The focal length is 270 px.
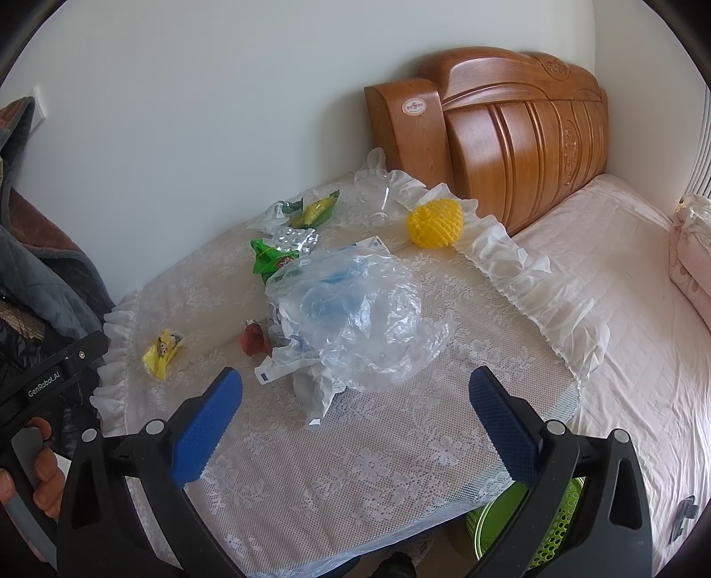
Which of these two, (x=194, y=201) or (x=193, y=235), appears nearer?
(x=194, y=201)

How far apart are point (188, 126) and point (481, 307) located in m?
0.571

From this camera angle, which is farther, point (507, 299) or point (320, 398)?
point (507, 299)

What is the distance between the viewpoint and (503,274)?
1.048ft

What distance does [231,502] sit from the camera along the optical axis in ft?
0.688

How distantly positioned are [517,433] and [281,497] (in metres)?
0.253

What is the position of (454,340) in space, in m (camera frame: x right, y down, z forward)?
(0.112, 0.054, 0.289)

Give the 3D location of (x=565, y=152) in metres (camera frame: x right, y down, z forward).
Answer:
(0.740, -0.495, 0.653)

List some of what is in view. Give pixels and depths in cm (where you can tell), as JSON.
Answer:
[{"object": "green basket", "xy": [547, 534]}, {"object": "pink bed", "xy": [622, 311]}, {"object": "wooden headboard", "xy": [511, 129], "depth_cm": 53.0}]

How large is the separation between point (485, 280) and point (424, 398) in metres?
0.173

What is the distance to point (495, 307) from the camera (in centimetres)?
30.3

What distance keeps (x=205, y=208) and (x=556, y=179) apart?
1062 millimetres

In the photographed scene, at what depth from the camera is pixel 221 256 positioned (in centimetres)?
48.1

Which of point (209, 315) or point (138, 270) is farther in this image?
point (138, 270)

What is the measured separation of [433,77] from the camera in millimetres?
428

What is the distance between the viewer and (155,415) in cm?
28.5

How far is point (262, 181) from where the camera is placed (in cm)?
51.1

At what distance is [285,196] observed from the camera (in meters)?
0.556
